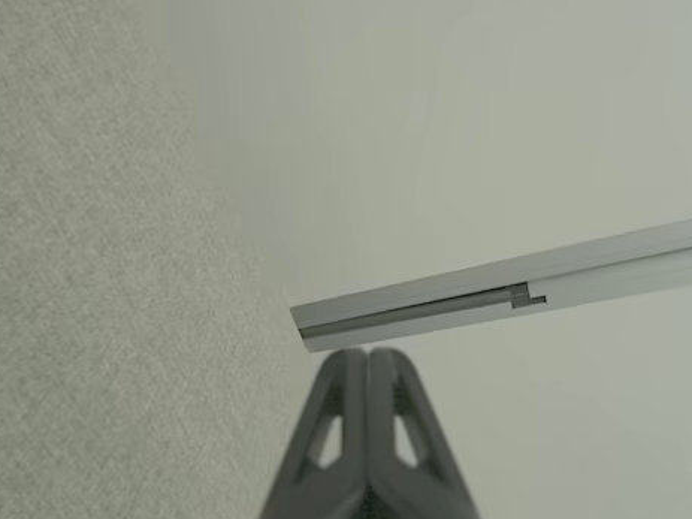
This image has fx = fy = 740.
depth at pixel (x=665, y=129) ... 64cm
Distance (pixel (x=676, y=133), pixel (x=665, y=129)) ... 1cm
pixel (x=634, y=80) z-depth ... 63cm
sensor-to-pixel (x=190, y=258) distance ... 32cm
pixel (x=190, y=258) ↔ pixel (x=334, y=199) distance ... 41cm
farther object (pixel (x=334, y=199) | pixel (x=570, y=47)) ... Pixel (x=334, y=199)
